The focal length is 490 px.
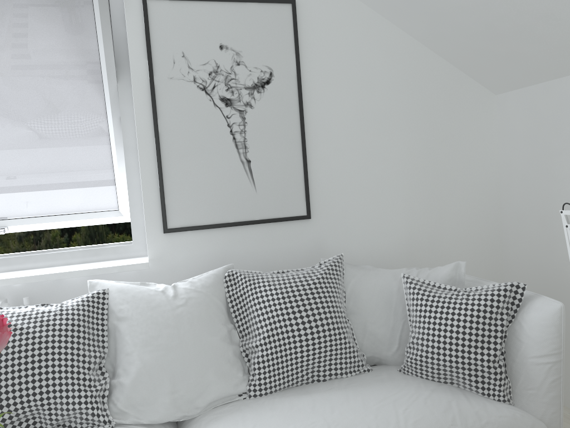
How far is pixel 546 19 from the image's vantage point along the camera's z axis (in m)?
2.02

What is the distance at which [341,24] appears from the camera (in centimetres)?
248

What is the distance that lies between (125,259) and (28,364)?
0.76 meters

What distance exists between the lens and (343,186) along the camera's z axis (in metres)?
2.53

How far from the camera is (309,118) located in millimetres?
2460

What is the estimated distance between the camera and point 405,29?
256cm

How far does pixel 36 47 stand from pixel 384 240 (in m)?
1.89

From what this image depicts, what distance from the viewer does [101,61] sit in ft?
7.47

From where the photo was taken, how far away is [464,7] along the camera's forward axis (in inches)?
85.8

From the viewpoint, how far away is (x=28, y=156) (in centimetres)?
242

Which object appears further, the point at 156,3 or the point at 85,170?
the point at 85,170

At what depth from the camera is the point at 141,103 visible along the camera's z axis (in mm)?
2231

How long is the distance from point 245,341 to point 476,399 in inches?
33.7

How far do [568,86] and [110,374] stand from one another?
92.2 inches

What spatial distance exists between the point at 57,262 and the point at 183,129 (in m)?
0.85

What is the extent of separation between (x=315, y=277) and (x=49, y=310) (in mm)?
1010

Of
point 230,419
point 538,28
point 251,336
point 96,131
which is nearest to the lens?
point 230,419

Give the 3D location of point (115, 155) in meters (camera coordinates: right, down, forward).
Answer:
(-0.87, -0.30, 2.52)

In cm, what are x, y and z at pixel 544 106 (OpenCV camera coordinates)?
(128, -53, 245)

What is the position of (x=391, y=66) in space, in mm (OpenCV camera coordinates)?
(552, -767, 2572)

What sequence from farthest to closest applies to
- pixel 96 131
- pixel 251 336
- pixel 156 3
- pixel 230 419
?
pixel 96 131, pixel 156 3, pixel 251 336, pixel 230 419

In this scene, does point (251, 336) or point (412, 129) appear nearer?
point (251, 336)

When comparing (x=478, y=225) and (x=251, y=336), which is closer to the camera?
(x=251, y=336)
